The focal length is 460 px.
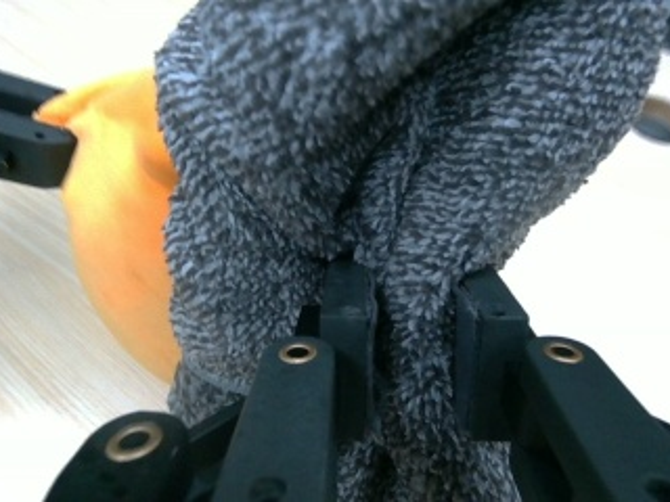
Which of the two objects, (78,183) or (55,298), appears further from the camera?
(55,298)

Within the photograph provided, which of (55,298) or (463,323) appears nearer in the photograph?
(463,323)

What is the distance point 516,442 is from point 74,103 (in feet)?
0.54

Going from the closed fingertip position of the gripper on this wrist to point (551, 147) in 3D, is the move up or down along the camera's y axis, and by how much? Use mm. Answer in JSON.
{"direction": "up", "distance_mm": 24}

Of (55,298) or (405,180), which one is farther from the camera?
(55,298)

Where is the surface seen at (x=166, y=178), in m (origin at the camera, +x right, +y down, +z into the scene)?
(-0.047, -0.020, 0.129)

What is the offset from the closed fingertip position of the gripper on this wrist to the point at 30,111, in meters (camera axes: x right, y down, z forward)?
(-0.119, -0.054, 0.048)

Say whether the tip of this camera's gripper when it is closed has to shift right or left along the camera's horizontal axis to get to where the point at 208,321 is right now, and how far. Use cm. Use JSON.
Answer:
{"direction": "left", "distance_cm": 4.1}

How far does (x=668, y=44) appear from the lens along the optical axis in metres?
1.36

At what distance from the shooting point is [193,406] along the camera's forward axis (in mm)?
99

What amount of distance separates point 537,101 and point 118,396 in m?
0.22

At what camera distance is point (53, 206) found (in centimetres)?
27.7

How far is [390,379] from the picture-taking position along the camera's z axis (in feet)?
0.28

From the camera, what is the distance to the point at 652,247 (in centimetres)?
25.3

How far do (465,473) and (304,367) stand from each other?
42mm

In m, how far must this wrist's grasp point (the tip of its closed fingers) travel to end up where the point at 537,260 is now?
0.17

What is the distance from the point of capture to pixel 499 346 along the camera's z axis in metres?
0.07

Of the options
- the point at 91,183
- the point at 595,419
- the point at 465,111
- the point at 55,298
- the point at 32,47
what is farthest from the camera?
the point at 32,47

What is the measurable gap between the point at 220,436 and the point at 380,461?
3.6 centimetres

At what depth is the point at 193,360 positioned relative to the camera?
9.6cm

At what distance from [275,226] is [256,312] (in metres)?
0.02

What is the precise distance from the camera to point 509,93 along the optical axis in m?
0.07

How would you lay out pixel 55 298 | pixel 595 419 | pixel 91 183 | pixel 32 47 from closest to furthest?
1. pixel 595 419
2. pixel 91 183
3. pixel 55 298
4. pixel 32 47

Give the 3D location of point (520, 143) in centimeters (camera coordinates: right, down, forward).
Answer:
(3.1, -1.8, 7.5)

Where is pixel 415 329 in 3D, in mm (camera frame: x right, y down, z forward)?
(15, 14, 82)

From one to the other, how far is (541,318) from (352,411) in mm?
189

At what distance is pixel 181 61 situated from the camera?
8.1 centimetres
